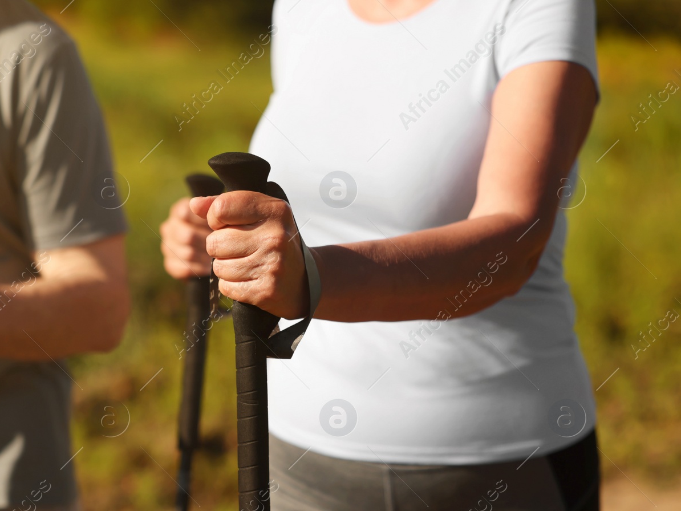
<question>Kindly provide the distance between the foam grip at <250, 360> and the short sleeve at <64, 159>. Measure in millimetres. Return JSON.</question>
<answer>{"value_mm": 416}</answer>
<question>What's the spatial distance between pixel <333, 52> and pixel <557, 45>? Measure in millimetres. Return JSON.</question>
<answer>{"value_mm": 227}</answer>
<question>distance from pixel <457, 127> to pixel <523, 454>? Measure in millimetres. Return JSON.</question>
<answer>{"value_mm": 288}</answer>
